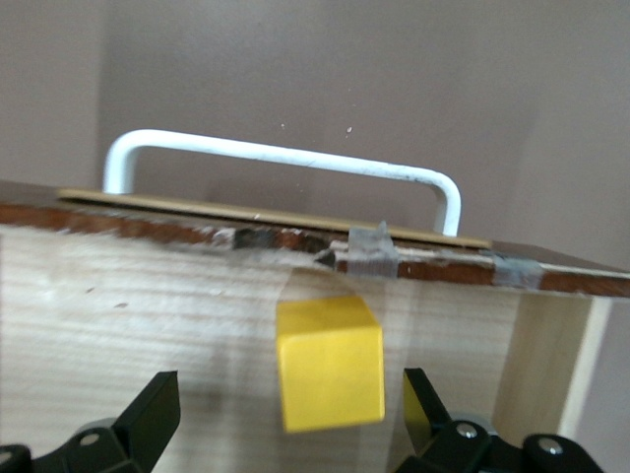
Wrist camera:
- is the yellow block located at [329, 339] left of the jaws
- No.
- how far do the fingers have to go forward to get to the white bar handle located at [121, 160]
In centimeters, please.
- 1.5 cm.
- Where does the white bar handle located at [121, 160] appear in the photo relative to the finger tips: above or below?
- Above.
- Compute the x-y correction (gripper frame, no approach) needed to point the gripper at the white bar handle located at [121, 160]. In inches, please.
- 3.0 in to the left; 3.7 in up.
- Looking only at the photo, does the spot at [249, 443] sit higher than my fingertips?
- No.
